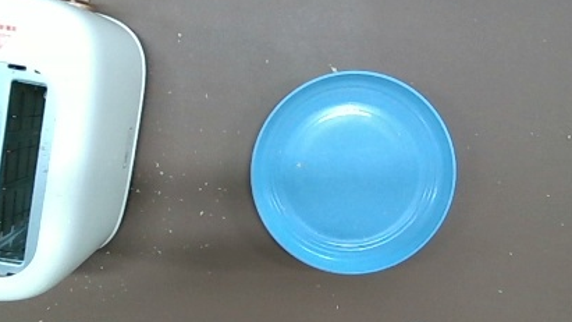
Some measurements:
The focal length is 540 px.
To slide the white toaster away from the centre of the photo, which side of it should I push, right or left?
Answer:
Right.
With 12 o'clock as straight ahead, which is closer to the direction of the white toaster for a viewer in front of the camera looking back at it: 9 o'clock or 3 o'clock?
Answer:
3 o'clock.
